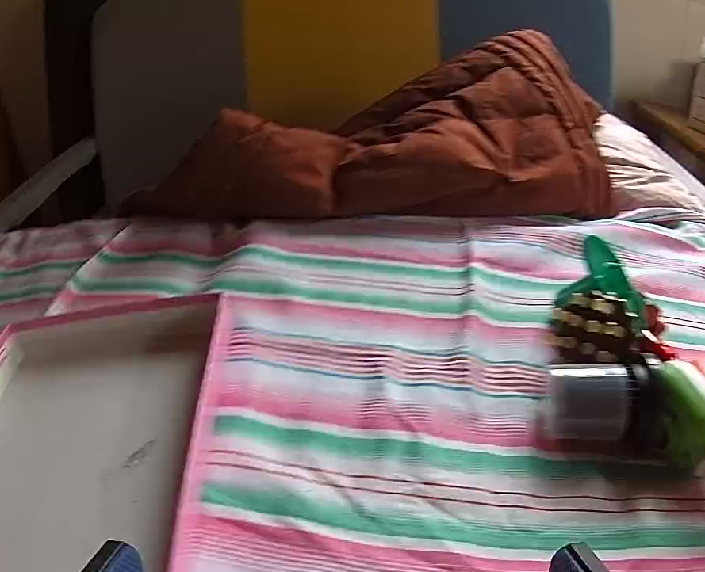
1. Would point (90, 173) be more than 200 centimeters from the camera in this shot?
No.
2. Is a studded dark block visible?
Yes.
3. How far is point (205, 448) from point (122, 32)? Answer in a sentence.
That's roughly 105.2 centimeters.
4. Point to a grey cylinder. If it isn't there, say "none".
(586, 403)
